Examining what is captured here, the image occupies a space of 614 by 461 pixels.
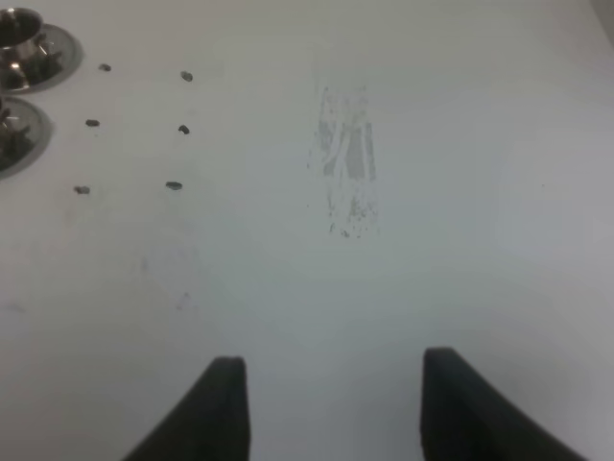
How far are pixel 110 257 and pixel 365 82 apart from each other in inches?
10.75

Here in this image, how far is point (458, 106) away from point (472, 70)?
5.4 centimetres

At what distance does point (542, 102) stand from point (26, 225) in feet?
1.438

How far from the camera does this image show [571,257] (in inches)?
16.84

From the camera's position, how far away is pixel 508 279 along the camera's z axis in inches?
16.34

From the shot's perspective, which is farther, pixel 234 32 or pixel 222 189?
pixel 234 32

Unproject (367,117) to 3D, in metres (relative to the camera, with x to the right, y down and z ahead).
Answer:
(0.051, -0.098, 0.505)

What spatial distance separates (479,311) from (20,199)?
33.8 cm

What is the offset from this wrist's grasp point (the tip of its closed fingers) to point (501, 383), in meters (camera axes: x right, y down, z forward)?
(0.112, 0.061, 0.232)

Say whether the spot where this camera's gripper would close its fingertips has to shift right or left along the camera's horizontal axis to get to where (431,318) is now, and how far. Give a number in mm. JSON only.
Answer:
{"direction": "right", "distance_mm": 79}

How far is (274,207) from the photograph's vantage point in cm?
44.2

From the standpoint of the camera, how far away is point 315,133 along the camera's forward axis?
1.611 ft

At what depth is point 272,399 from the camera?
1.170 ft

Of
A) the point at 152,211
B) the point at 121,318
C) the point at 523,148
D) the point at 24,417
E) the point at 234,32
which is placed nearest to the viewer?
the point at 24,417

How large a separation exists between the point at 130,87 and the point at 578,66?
41.5 centimetres

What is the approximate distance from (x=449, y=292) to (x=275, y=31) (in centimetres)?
31.3

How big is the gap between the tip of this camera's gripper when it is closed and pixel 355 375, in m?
0.257

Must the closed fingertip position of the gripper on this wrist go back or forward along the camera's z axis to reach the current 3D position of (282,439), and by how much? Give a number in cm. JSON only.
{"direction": "forward", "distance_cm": 22.4}

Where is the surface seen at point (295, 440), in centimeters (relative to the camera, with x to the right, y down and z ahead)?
(-0.8, 12.2, 34.4)

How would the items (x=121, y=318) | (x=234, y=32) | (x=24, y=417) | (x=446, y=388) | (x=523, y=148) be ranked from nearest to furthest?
1. (x=446, y=388)
2. (x=24, y=417)
3. (x=121, y=318)
4. (x=523, y=148)
5. (x=234, y=32)

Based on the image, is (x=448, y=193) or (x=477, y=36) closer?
(x=448, y=193)

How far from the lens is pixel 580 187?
46.9 centimetres

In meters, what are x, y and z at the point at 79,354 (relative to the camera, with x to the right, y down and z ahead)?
(-0.142, 0.076, 0.365)

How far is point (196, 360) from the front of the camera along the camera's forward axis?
0.367 meters

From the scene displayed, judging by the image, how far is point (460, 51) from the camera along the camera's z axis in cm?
56.6

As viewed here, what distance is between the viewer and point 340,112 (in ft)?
1.659

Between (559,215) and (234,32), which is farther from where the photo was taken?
(234,32)
